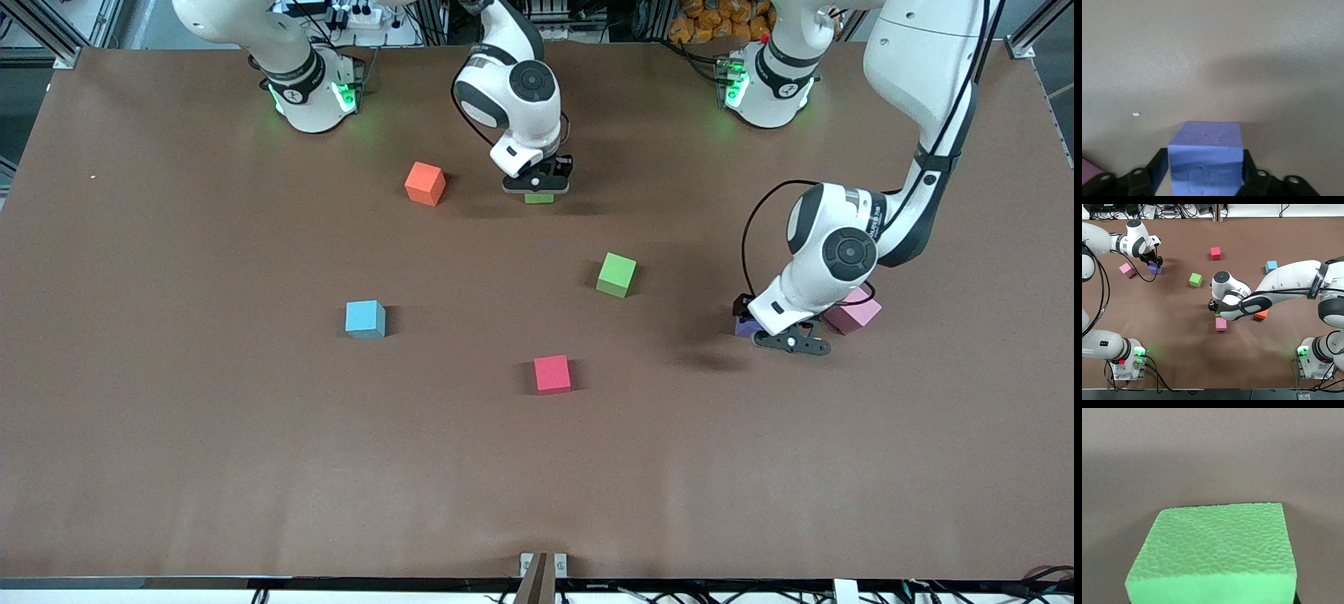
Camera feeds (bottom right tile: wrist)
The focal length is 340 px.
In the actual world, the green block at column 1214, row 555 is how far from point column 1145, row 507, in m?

0.067 metres

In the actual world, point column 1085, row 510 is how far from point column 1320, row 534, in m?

0.125 metres

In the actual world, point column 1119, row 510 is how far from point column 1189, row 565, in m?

0.076 metres

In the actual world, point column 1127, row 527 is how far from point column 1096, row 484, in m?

0.028 metres

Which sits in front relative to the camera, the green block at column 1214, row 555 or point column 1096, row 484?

The green block at column 1214, row 555

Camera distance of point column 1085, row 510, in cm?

18.5 centimetres

